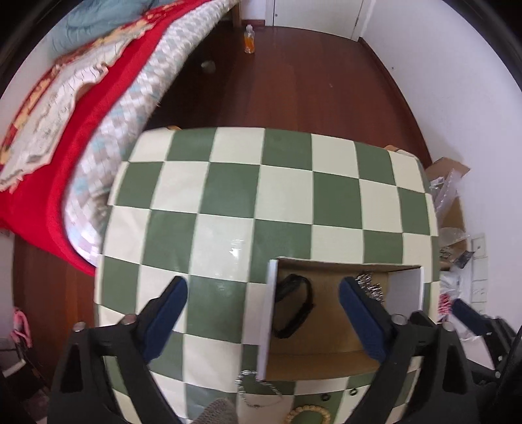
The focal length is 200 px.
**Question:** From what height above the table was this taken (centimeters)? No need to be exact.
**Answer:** 25cm

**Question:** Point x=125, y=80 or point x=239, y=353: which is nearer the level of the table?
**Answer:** point x=239, y=353

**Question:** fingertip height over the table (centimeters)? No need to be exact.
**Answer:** 11cm

